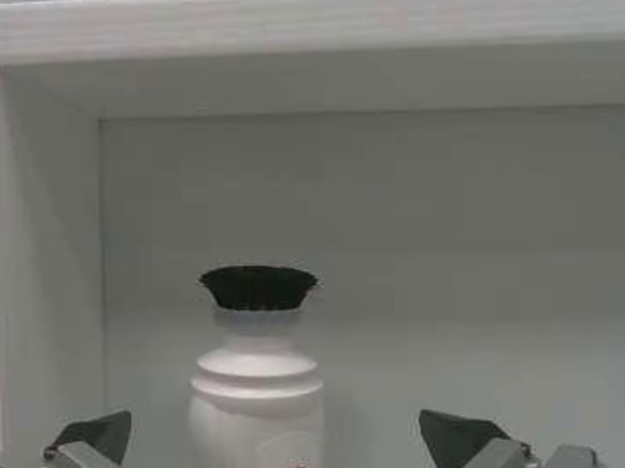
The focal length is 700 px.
pixel column 615, row 339 or the cabinet seen at column 380, row 22 in front	cabinet seen at column 380, row 22
the white bottle seen at column 256, row 376 depth (from camera) (millimetres)	197
3D distance between the white bottle seen at column 256, row 376 and the cabinet seen at column 380, row 22 (millimetres)	102
pixel column 166, row 465 range from camera (millimetres)	277
pixel column 82, row 101 depth (millimetres)	243
pixel column 155, row 291 range from camera (millimetres)	280
camera distance difference pixel column 466, row 304 vs pixel column 31, row 224 (millimetres)	71
